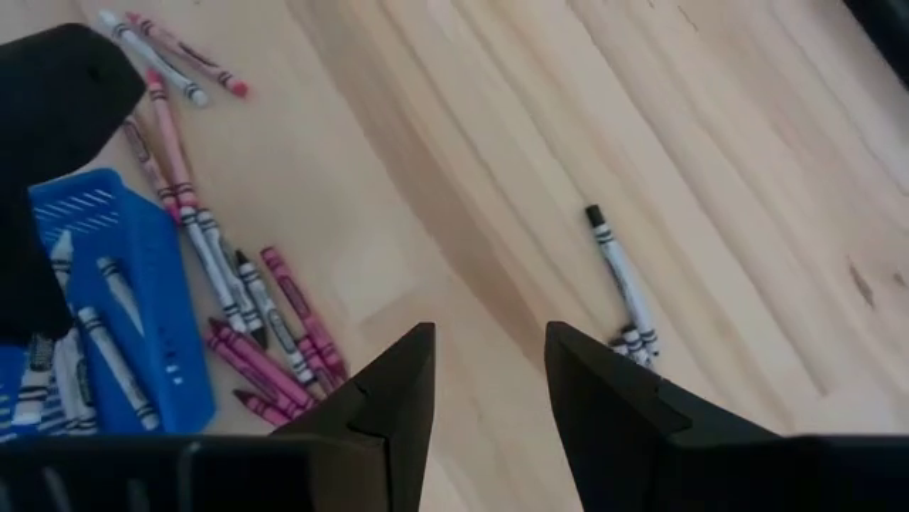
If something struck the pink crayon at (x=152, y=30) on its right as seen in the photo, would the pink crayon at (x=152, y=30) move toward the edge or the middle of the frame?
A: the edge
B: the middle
A
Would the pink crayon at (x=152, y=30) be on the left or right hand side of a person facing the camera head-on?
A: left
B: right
B
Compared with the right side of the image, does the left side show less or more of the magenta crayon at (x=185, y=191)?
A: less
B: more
B
